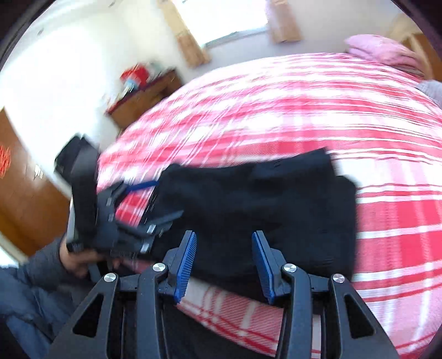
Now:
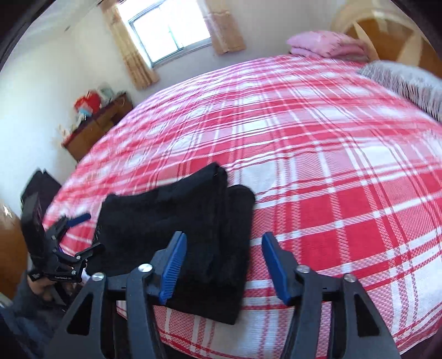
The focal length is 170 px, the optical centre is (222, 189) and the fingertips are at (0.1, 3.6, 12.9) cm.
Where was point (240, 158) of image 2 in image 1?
[332, 149]
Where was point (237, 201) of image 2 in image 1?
[344, 192]
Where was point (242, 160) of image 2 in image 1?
[335, 151]
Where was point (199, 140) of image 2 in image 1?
[279, 124]
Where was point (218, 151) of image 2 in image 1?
[305, 138]
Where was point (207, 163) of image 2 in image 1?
[296, 147]
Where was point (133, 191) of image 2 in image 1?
[201, 164]
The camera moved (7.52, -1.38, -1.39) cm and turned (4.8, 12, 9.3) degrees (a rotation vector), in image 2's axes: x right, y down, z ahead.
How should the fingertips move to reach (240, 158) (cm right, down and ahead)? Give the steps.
Same point in image 1: (332, 149)
Lens distortion: too large to triangulate
Depth ≈ 24.4 cm
Right of the camera ≈ 2.6 cm
Down from the camera ≈ -4.6 cm
From the fingertips = (right, down, depth) − fingertips = (2.6, -4.6, 24.4) − (0.1, 3.6, 12.9) = (2.5, -8.2, 11.5) cm
Between the fingers? no
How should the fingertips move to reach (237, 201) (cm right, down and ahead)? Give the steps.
Same point in image 1: (344, 192)
Lens distortion: too large to triangulate
Depth ≈ 17.7 cm
Right of the camera = (x − centre x) × depth / focal length = (237 − 222) × 17.7 / 170 = 1.6 cm
Down from the camera = (y − centre y) × depth / focal length = (201 − 189) × 17.7 / 170 = 1.2 cm
From the fingertips = (right, down, depth) − fingertips = (1.6, 1.2, 17.7) − (0.1, 3.6, 12.9) = (1.5, -2.4, 4.8) cm
Between the fingers? no
